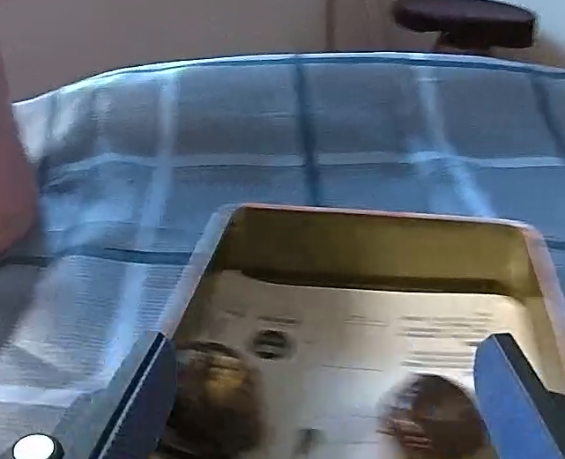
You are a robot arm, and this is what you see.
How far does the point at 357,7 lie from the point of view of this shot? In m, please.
approx. 2.333 m
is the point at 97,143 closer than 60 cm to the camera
yes
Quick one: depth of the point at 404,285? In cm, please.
approx. 27.4 cm
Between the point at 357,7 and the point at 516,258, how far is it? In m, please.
approx. 2.343 m
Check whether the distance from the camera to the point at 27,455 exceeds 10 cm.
no
